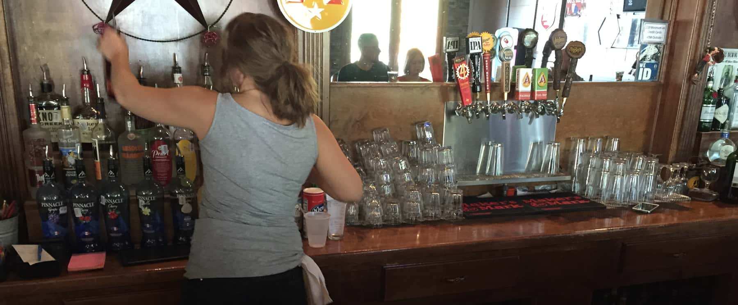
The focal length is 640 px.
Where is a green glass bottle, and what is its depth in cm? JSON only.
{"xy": [708, 105], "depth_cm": 281.8}
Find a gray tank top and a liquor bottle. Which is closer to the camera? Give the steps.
Gray tank top: at (249, 195), depth ≈ 167.3 cm
Liquor bottle: at (35, 147), depth ≈ 199.7 cm
Comparison: 167.3 < 199.7
Answer: gray tank top
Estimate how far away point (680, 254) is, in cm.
246.0
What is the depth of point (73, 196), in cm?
192.6
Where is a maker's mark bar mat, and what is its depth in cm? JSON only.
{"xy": [527, 204], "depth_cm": 254.9}
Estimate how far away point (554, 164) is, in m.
2.711
